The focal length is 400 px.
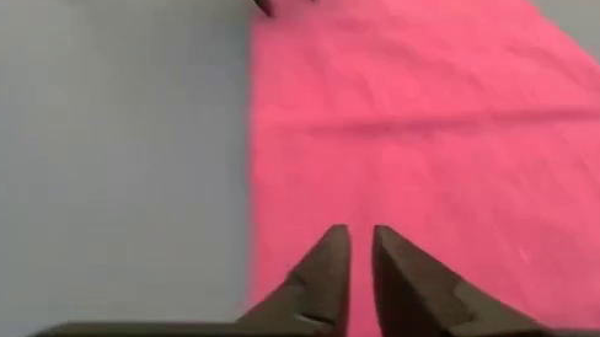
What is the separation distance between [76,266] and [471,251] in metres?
0.174

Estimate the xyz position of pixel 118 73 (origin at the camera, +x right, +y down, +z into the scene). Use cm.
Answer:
(-12.2, -6.4, 27.9)

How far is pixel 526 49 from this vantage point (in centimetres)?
27.4

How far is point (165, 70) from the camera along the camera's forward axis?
0.278m

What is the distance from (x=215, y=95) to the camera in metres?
0.257

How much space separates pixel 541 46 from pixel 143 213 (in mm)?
282

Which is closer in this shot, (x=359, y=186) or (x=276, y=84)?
(x=359, y=186)

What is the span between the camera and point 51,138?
0.238 metres

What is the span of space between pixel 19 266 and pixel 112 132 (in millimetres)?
86

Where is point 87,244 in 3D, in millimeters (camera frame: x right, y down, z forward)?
(-96, 35, 188)

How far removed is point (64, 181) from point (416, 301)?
205 mm

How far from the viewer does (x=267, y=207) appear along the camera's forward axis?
0.647 feet

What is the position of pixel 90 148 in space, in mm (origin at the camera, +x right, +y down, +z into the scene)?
(-117, -11, 231)

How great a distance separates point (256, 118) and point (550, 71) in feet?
0.643

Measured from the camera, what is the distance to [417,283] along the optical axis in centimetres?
7.1

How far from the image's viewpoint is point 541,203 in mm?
188

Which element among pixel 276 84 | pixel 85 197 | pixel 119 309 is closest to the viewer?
pixel 119 309

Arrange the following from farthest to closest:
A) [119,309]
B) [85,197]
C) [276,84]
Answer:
[276,84], [85,197], [119,309]

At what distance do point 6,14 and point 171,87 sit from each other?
19.3 centimetres

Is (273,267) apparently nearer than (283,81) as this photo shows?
Yes

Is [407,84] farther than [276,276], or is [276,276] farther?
[407,84]

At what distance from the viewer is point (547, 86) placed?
246mm

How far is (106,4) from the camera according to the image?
349 millimetres
